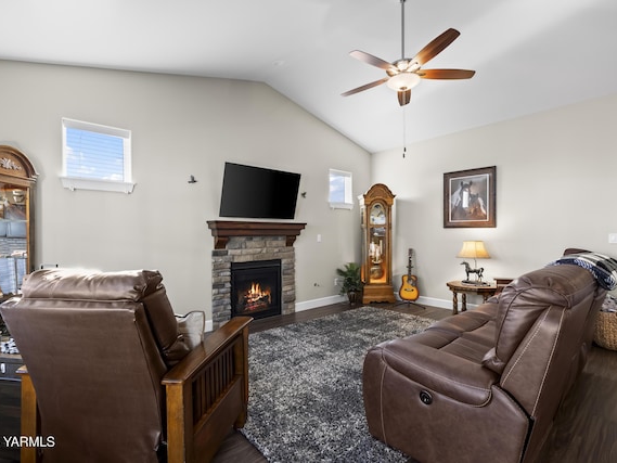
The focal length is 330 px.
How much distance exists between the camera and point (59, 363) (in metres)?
1.27

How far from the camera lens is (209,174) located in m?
4.17

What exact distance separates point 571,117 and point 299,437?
471cm

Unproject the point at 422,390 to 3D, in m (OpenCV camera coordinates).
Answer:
(0.54, 0.76, 1.59)

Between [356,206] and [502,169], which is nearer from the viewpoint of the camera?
[502,169]

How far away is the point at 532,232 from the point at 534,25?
2487 mm

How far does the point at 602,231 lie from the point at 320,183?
3.67 metres

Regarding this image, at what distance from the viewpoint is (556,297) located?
1255 millimetres

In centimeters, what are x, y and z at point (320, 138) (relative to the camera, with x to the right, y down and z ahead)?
(19, -154, 549)

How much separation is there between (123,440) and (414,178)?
5312 millimetres

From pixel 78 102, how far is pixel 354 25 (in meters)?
2.78

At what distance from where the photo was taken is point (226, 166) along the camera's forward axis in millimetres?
4127

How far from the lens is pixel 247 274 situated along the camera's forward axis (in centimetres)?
456

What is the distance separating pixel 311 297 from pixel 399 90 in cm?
337

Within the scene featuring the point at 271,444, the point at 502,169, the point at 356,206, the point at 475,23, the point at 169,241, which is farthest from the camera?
the point at 356,206

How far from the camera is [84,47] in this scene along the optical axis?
2863 mm

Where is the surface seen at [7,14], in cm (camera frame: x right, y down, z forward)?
(-208, -149, 228)

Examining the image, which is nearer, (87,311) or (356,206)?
(87,311)

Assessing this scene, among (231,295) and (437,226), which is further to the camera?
(437,226)

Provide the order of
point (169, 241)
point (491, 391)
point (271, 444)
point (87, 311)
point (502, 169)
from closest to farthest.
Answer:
1. point (87, 311)
2. point (491, 391)
3. point (271, 444)
4. point (169, 241)
5. point (502, 169)

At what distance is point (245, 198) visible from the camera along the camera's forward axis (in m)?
4.39

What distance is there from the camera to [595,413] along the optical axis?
219 cm

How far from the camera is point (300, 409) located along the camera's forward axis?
7.27 ft
